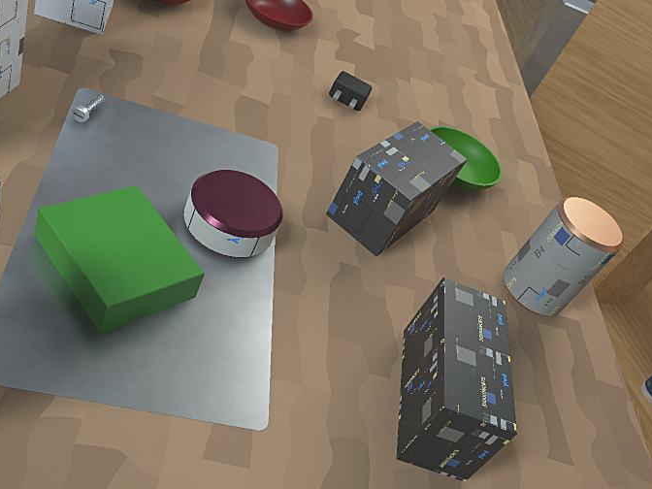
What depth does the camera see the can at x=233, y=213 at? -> 61.6 cm.
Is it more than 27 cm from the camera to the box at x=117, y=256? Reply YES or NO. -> YES.
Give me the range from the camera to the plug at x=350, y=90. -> 86.6 cm.
